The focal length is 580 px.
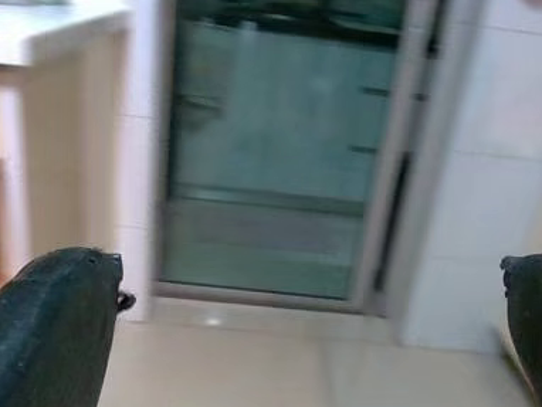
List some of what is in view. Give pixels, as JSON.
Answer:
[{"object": "white counter", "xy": [17, 29]}]

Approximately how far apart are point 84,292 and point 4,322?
14 mm

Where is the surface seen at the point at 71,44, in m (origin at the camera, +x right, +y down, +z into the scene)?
(-0.289, -0.230, 0.836)

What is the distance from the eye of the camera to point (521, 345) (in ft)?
0.316

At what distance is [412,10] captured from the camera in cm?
127.3

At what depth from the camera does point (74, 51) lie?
885mm

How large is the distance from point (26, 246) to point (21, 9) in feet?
1.308

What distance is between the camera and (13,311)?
7.0 centimetres

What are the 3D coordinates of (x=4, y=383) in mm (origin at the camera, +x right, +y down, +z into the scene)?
(-28, 19, 60)

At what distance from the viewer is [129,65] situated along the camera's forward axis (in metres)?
1.168

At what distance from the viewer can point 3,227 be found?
0.776m

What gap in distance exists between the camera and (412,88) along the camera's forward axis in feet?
4.365

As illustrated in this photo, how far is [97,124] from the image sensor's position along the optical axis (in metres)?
1.047
